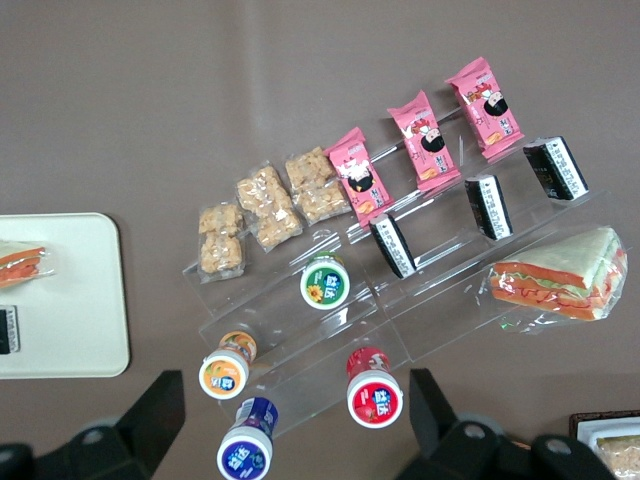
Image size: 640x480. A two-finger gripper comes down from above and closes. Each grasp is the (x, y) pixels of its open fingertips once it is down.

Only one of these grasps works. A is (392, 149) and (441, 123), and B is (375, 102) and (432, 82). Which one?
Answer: A

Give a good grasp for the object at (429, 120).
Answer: [[394, 167], [451, 139]]

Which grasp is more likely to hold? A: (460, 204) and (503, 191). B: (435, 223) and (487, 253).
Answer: A

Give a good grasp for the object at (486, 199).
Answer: [[464, 235], [504, 172]]

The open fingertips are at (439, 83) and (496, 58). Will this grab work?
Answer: No

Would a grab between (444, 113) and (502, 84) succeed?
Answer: Yes

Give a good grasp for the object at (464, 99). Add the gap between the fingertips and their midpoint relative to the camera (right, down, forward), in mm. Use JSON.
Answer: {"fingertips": [[447, 121], [505, 90]], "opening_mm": 88, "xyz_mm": [210, -186, 530]}

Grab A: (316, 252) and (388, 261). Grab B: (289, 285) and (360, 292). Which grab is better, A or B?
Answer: B

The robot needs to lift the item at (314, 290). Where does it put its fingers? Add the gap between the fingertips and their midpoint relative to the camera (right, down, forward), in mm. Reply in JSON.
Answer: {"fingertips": [[295, 276], [355, 282]], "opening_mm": 73, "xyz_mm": [1, 47, 461]}

